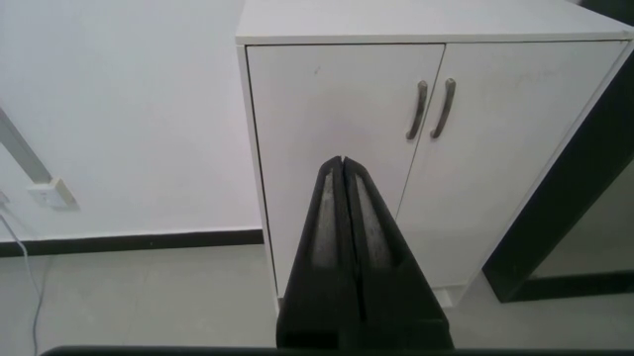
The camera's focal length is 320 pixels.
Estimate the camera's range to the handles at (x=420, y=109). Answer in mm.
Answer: 403 millimeters.
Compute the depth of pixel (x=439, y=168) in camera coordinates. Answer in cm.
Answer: 48.9 centimeters.
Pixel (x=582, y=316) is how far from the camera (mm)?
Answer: 852 millimeters.
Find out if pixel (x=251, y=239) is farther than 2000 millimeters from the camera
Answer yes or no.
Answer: No.
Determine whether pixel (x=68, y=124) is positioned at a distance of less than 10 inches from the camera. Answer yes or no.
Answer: No.
